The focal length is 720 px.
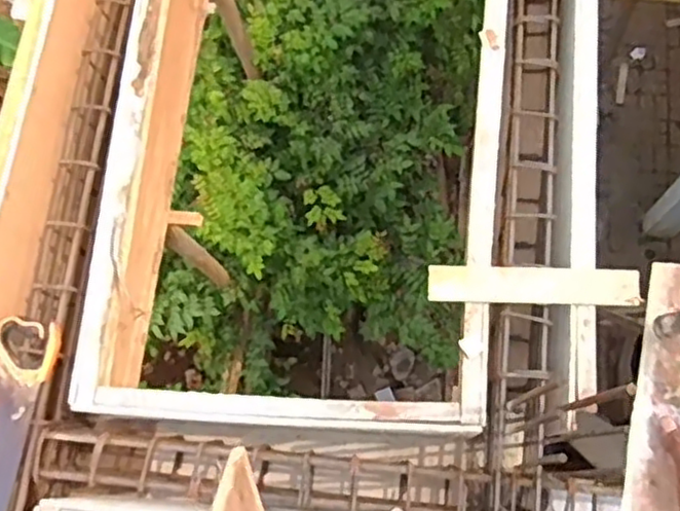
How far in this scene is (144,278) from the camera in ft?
5.78

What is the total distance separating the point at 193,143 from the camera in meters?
2.73

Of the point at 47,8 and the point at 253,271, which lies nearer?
the point at 47,8

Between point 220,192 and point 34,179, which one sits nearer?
point 34,179

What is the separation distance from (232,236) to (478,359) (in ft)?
4.46

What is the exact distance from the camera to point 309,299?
2.70m

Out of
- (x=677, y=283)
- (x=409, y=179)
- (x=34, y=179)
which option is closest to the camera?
(x=677, y=283)

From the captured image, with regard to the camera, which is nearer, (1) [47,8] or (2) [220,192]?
(1) [47,8]

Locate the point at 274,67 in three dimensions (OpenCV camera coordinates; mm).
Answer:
(-244, -725, 2827)

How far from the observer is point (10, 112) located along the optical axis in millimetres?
1630

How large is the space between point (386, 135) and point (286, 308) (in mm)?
811

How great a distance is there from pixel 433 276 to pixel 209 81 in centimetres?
165.1

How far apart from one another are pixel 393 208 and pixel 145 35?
4.530 ft

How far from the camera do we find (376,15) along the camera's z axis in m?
2.84

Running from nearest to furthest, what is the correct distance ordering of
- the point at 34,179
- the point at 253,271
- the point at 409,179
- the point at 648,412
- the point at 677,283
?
the point at 648,412 < the point at 677,283 < the point at 34,179 < the point at 253,271 < the point at 409,179

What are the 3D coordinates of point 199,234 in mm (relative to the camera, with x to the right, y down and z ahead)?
(-491, -72, 2626)

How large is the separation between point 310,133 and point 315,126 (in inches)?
1.26

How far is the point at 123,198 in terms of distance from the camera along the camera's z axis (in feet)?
5.34

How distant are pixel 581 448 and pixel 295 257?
1.52 m

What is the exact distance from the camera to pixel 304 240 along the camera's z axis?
9.312 feet

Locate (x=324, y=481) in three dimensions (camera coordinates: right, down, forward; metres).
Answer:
(-0.033, 0.519, 1.655)

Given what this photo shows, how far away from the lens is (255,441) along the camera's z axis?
5.472 feet

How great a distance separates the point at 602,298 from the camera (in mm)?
1464
